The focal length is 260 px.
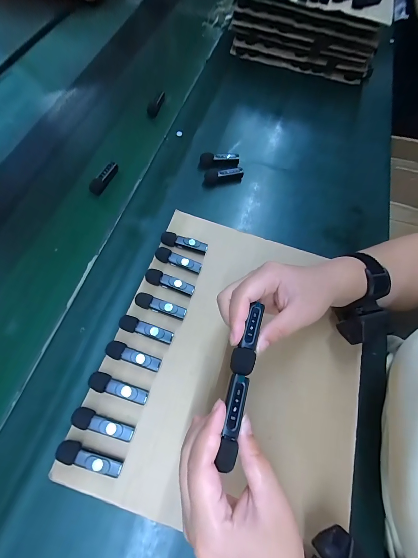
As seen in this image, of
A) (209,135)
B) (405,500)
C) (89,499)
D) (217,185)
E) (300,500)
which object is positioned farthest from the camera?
(209,135)

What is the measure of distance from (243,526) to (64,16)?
1.107 metres

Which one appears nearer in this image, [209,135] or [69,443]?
[69,443]

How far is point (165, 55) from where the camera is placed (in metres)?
1.055

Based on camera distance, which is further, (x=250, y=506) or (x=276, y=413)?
(x=276, y=413)

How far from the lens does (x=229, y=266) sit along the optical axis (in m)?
0.366

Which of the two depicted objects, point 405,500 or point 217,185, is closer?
point 405,500

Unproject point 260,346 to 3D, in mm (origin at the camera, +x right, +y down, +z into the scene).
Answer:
(45, 58, 225)

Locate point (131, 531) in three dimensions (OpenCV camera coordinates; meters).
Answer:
(-0.074, 0.241, 0.244)

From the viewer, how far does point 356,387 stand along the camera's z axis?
1.077 feet

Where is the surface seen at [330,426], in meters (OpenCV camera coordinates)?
(0.153, 0.186, 0.326)

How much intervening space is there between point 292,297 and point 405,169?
65.2 cm

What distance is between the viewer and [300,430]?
1.089ft

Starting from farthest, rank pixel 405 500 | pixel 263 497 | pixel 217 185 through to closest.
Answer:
pixel 217 185 → pixel 405 500 → pixel 263 497

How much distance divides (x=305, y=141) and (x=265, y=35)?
0.248m

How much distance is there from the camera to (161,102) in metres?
0.507

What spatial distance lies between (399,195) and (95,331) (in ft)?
2.634

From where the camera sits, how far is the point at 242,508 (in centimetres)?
16.7

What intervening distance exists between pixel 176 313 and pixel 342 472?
0.270m

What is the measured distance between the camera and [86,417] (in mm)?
266

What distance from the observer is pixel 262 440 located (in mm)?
334

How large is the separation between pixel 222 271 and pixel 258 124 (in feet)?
1.167

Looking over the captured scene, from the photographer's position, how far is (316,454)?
0.316 metres
